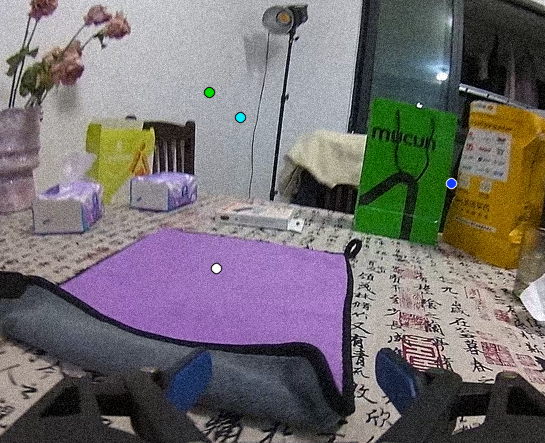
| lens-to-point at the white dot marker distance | 14.6 inches |
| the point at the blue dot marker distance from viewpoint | 24.9 inches |
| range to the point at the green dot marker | 59.8 inches |
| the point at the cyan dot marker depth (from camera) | 72.8 inches |
